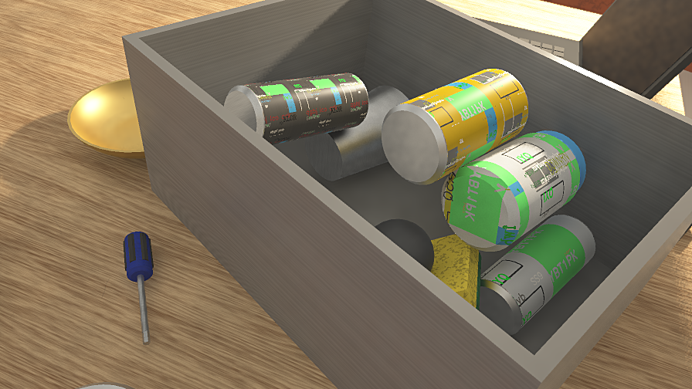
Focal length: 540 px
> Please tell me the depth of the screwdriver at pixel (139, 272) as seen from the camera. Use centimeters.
about 45.3 centimeters
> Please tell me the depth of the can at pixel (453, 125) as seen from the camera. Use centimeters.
about 39.6 centimeters
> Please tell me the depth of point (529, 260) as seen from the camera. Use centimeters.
about 45.3 centimeters
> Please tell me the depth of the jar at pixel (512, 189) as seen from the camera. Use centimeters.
about 39.7 centimeters
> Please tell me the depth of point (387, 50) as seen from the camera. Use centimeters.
about 63.0 centimeters
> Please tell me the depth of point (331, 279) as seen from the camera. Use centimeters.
about 34.5 centimeters
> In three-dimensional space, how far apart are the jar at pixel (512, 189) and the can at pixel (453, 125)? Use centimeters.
about 6.4 centimeters
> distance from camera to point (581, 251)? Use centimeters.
about 48.0 centimeters
